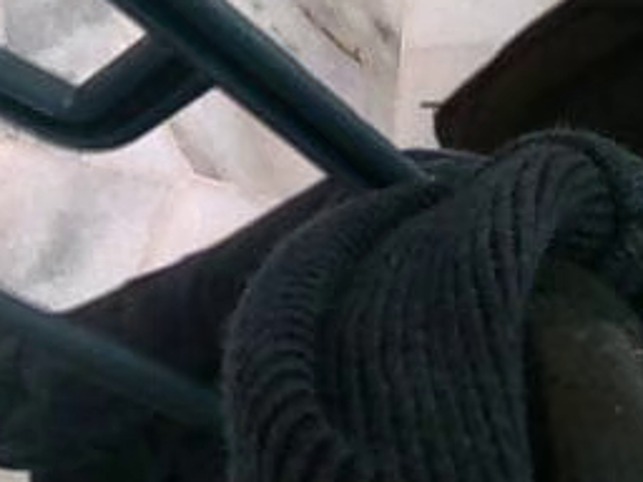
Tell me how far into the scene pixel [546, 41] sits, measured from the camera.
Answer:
74.3 cm
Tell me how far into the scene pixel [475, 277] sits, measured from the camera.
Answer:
6.9 cm
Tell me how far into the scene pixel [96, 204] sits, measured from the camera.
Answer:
89.9 cm
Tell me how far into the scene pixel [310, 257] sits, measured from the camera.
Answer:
7.5 cm
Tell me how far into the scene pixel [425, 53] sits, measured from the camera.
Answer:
109.9 cm
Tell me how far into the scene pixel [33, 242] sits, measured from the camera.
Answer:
86.7 cm
